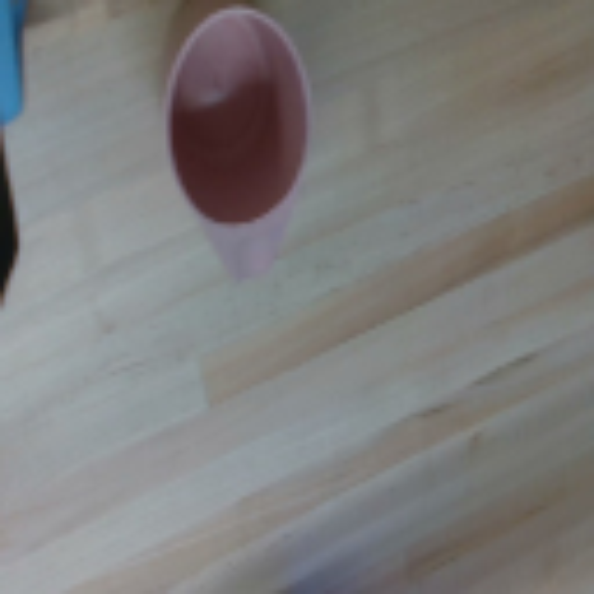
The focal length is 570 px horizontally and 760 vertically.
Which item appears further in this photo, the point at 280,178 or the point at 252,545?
the point at 252,545

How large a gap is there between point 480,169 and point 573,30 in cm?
10.2

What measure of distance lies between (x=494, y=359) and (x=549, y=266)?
0.07 metres

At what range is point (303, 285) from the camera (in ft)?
1.44

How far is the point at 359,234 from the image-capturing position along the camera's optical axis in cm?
44.0

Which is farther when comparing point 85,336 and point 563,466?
point 563,466

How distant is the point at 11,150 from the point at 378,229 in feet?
0.84

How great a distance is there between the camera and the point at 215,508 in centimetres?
47.3

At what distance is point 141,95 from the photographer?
1.226ft

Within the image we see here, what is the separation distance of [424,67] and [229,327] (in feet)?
0.66

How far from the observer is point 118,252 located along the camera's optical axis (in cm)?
39.7

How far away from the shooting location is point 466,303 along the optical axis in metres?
0.48

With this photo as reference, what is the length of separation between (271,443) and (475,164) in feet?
0.76

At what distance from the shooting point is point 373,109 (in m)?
0.42

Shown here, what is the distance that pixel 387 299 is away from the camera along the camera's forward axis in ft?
1.51

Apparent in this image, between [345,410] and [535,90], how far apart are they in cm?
24.0

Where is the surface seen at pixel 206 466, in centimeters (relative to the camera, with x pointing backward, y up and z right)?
(-46.0, -10.3, -7.3)

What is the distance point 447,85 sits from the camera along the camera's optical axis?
0.42 meters

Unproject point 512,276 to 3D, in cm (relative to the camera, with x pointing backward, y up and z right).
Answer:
(-48.5, 1.2, 18.1)

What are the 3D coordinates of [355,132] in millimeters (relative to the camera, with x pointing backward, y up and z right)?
(-417, 89, 42)
